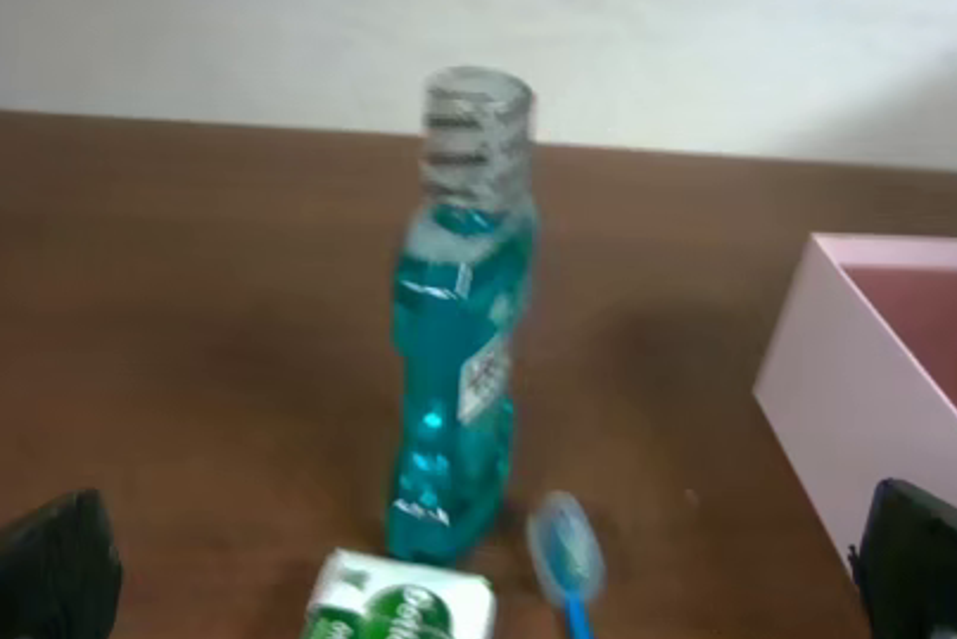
the green-and-white soap pack forward offset from fingertips along the gripper's axis	8.9 centimetres
left/right shift for the teal mouthwash bottle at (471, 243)	0.7 centimetres to the left
the toothbrush separation from fingertips	19.5 centimetres
finger alignment to the green-and-white soap pack	2.8 centimetres to the left; 12.8 centimetres down
